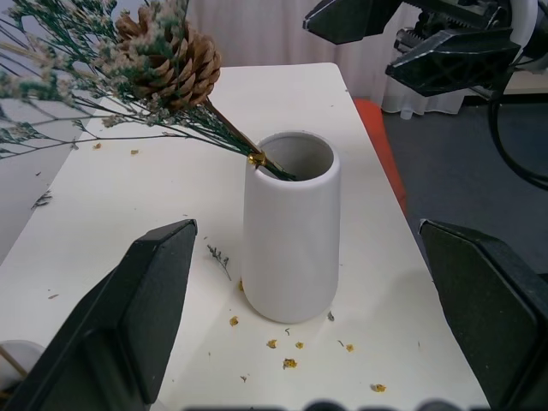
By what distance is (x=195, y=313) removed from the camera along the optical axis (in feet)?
0.914

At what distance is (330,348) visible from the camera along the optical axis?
0.257 m

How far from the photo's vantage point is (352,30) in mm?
201

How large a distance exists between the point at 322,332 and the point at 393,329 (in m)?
0.056

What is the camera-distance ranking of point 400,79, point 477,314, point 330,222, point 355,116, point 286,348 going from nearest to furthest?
point 477,314 → point 400,79 → point 330,222 → point 286,348 → point 355,116

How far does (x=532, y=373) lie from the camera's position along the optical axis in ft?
0.204

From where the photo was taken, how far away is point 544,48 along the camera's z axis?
17.7 cm

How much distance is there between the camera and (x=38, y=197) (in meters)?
0.384

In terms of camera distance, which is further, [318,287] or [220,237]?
[220,237]

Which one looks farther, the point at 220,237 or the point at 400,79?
the point at 220,237

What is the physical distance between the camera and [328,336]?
26.4 cm

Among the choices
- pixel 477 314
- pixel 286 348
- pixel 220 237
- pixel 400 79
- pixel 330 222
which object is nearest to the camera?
pixel 477 314

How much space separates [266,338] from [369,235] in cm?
14.4

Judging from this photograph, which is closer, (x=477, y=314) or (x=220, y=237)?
(x=477, y=314)

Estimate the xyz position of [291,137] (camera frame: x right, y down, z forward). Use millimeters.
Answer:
(11, -47, 224)

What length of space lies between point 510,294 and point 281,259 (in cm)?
16.2

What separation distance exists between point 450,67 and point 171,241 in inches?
5.35

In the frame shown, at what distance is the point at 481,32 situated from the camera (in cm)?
14.6

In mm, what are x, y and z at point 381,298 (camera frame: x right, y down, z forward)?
(90, 77, 285)

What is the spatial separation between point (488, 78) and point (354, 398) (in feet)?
0.701

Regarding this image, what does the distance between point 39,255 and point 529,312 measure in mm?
385

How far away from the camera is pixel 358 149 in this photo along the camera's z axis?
1.458 ft

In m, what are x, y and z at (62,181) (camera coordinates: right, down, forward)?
(-0.256, -0.032, 0.401)
